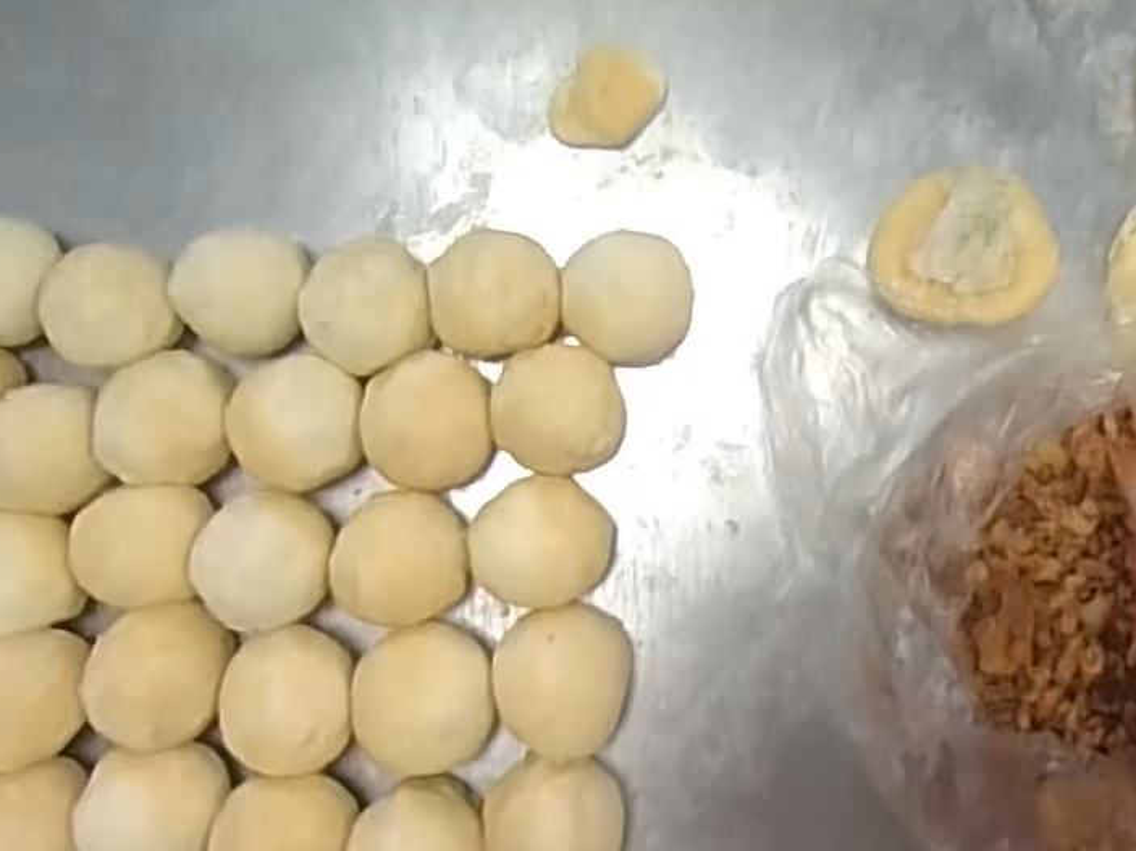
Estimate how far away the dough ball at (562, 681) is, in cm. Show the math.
Endpoints: (566, 605), (566, 760)
Real size ≈ 4.9 cm
Size in pixels = 760 − 605 = 155 px
Focal length ≈ 1080 px
Depth = focal length × real size / size in pixels = 1080 × 4.9 / 155 = 34.1 cm
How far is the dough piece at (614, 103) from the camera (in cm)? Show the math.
Endpoints: (550, 100), (664, 99)
Real size ≈ 4.0 cm
Size in pixels = √((664 − 550)² + (100 − 99)²) = 114 px
Depth = focal length × real size / size in pixels = 1080 × 4.0 / 114 = 37.9 cm
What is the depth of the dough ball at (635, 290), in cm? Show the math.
Endpoints: (626, 230), (626, 367)
Real size ≈ 4.6 cm
Size in pixels = 367 − 230 = 137 px
Depth = focal length × real size / size in pixels = 1080 × 4.6 / 137 = 36.3 cm
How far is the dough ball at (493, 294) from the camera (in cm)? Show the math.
Endpoints: (427, 294), (560, 294)
Real size ≈ 4.4 cm
Size in pixels = 560 − 427 = 133 px
Depth = focal length × real size / size in pixels = 1080 × 4.4 / 133 = 35.7 cm
